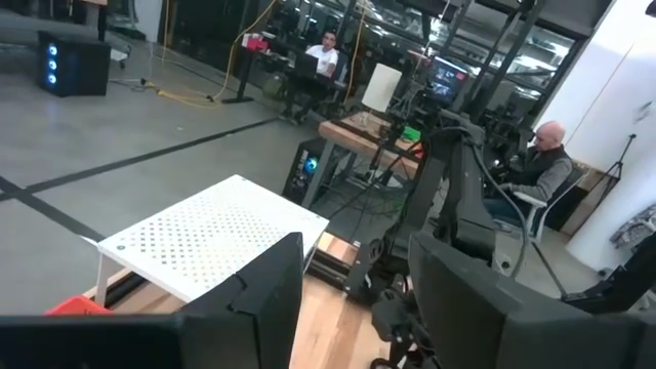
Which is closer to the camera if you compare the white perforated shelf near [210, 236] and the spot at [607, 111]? the white perforated shelf near [210, 236]
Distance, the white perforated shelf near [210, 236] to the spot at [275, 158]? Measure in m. around 3.133 m
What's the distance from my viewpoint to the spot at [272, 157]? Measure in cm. around 357.8 cm
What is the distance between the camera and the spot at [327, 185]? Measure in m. around 2.782 m
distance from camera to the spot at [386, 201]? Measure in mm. around 3133 mm
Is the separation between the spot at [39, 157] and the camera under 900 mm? no
